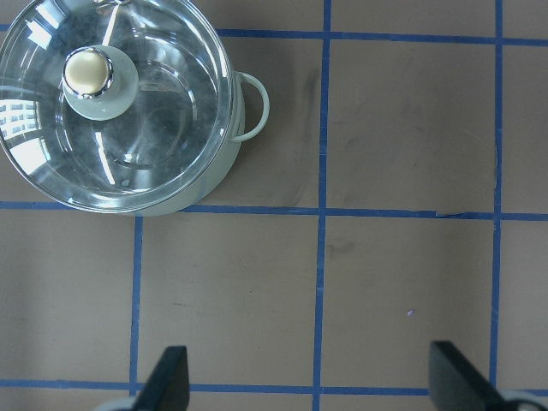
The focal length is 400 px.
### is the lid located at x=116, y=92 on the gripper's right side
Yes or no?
no

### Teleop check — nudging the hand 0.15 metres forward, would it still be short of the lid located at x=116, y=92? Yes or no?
yes

